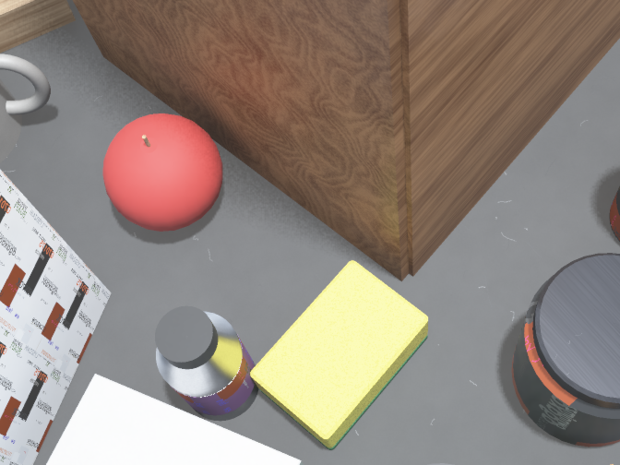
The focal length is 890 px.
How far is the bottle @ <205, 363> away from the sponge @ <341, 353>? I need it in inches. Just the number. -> 3.4
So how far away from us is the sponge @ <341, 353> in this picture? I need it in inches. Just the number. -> 20.1
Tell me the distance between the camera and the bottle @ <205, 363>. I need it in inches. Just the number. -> 18.2
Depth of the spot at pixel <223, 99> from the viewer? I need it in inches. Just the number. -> 21.0
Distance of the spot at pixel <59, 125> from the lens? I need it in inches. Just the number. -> 25.1
